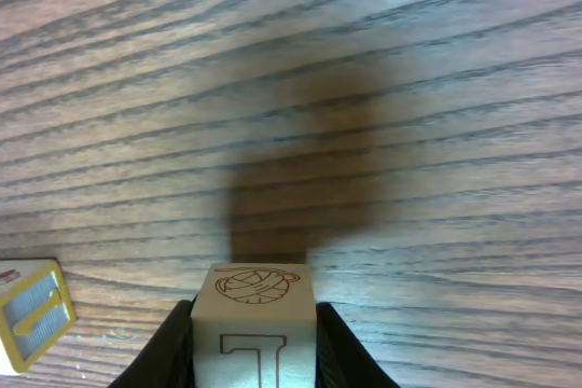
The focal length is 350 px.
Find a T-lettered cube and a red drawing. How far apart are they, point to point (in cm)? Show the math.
T-lettered cube: at (253, 316), depth: about 8.0 cm
Red drawing: at (259, 286), depth: about 9.4 cm
Offset across the image: about 0.3 cm
Depth offset = 9.4 - 8.0 = 1.4 cm
Total distance = sqrt(offset across the image^2 + depth offset^2) = sqrt(0.3^2 + 1.4^2) = 1.4 cm
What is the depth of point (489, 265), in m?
0.11
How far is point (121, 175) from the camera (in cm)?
12.1
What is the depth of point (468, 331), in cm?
11.5
